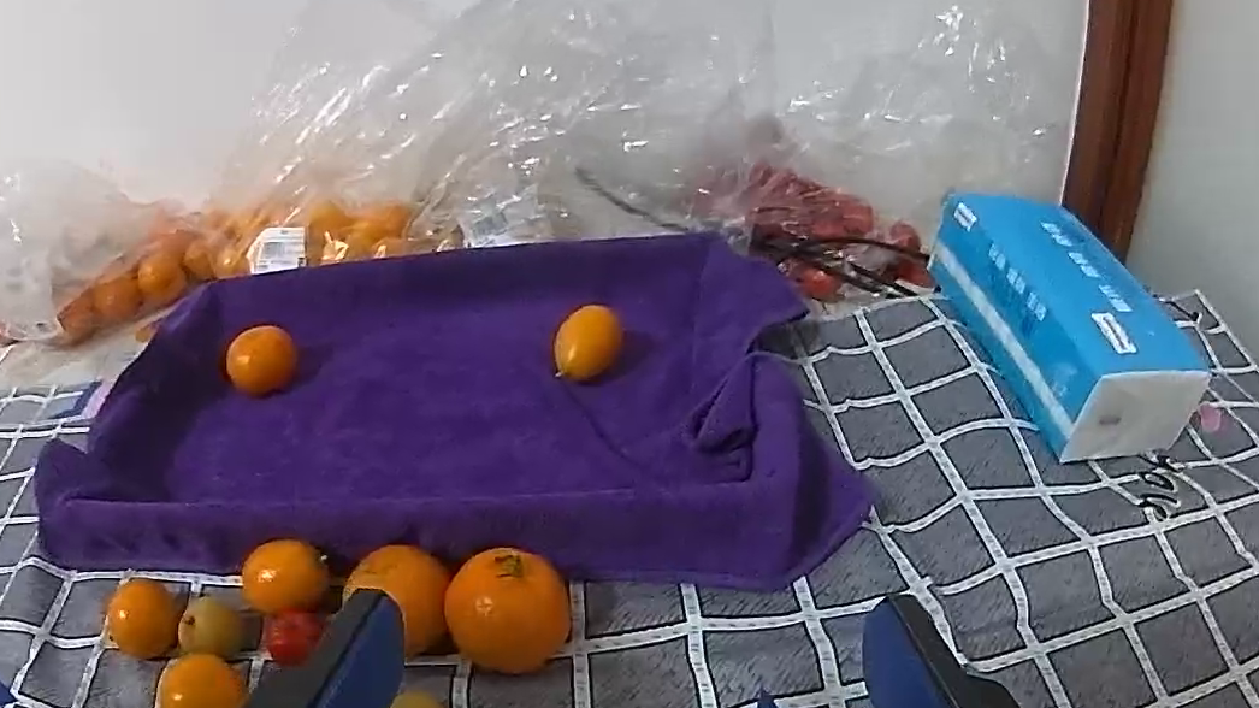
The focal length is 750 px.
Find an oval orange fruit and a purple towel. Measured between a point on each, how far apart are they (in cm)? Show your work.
Oval orange fruit: pixel (587, 340), depth ≈ 36.0 cm
Purple towel: pixel (441, 458), depth ≈ 33.4 cm
Offset in the image plane ≈ 8.7 cm
Depth offset = 36.0 − 33.4 = 2.6 cm
Straight-line distance = √(offset in the image plane² + depth offset²) = √(8.7² + 2.6²) = 9.1 cm
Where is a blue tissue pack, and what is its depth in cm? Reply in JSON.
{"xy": [1067, 325], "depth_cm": 29.0}
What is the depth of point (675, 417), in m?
0.345
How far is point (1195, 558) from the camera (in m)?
0.247
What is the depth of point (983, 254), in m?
0.348
